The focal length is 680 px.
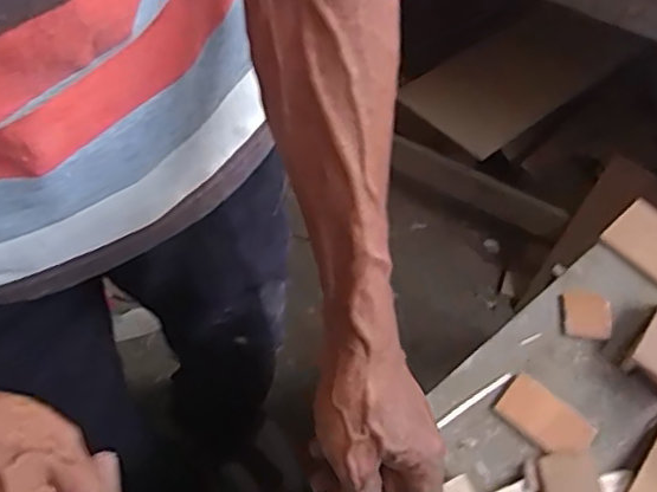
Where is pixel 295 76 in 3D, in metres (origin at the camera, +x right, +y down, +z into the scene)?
(-0.015, -0.084, 0.335)

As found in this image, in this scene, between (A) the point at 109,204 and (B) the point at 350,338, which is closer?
(B) the point at 350,338

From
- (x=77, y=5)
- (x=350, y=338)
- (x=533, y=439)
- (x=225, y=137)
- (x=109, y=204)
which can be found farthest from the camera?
(x=533, y=439)

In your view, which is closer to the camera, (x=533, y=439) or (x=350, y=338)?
(x=350, y=338)

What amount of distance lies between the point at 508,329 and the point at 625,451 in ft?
0.425

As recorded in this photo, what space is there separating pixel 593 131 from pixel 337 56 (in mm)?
1167

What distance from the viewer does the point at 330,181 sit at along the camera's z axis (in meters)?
0.348

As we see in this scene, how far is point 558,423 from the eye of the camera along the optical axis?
52.1 cm

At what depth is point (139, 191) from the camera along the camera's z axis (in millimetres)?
412

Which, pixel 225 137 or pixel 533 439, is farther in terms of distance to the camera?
pixel 533 439

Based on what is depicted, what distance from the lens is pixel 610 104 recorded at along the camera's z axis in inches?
54.04

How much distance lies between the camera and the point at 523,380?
54.6cm

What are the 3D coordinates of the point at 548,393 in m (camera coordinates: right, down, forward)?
(0.177, 0.117, 0.536)

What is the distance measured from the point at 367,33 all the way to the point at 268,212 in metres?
0.244

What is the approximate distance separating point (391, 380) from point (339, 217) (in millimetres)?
94

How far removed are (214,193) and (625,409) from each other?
0.359 m

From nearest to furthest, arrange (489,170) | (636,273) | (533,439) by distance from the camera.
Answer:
1. (533,439)
2. (636,273)
3. (489,170)

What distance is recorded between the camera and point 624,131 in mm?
1345

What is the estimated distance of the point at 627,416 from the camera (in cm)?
52.7

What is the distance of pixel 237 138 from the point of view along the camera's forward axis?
1.501ft

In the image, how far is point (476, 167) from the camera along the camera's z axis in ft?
3.881

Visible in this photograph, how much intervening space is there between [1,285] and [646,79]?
1.354 meters

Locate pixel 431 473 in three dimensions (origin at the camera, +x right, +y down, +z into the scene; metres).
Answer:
(0.061, 0.132, 0.397)
